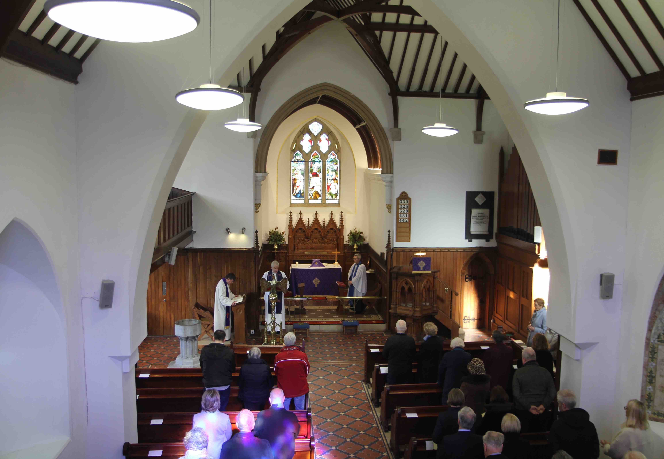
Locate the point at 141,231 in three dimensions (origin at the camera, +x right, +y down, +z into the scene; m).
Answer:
(-1.96, 0.02, 5.57)

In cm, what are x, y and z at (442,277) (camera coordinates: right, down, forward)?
(261, 114, 1283)

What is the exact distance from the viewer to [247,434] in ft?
14.3

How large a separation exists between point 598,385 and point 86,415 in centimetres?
571

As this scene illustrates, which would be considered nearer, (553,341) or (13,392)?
(13,392)

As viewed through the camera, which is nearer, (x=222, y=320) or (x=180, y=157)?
(x=180, y=157)

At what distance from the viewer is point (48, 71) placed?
482 cm

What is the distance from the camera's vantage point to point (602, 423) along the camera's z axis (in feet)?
20.7

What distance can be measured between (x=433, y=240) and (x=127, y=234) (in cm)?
846

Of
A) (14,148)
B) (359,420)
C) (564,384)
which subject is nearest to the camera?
(14,148)

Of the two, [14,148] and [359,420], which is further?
[359,420]

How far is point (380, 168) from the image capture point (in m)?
14.4

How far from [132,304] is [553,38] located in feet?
17.4

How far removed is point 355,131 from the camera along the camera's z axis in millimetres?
17000

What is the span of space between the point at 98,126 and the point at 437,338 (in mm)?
4871

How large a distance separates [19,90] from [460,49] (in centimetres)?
438

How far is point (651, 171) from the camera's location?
582cm

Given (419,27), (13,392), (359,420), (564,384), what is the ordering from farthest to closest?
(419,27) → (359,420) → (564,384) → (13,392)

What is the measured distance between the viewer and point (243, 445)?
4.33m

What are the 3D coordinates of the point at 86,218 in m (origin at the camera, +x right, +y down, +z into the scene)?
(-2.50, -0.11, 5.53)

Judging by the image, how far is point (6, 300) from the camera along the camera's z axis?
5277mm

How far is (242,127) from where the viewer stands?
8.66m

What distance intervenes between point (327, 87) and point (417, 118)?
216 cm
